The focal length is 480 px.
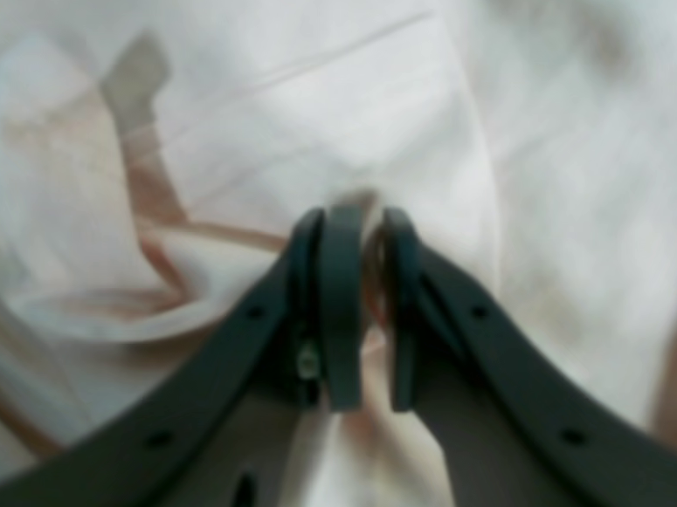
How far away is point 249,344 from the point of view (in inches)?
3.06

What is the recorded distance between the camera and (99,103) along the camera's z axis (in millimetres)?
134

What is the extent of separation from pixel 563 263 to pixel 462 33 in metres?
0.070

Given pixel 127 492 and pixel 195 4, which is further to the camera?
pixel 195 4

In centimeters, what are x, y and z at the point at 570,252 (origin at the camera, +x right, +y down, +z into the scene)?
(6.5, 0.0, 12.9)

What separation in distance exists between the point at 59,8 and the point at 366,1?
88 mm

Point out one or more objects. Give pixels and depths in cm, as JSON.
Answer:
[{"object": "t-shirt", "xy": [637, 170], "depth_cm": 12.6}]

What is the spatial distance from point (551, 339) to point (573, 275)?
0.062ft

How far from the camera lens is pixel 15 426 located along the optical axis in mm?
140

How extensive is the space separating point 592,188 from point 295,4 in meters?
0.098

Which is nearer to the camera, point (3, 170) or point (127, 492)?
point (127, 492)

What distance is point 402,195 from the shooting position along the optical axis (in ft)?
0.403

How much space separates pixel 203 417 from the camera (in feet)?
0.207

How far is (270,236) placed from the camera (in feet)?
0.420

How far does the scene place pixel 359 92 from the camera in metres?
0.127

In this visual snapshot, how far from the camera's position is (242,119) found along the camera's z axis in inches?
5.00

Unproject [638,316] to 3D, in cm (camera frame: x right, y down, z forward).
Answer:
(8.4, 1.8, 12.9)
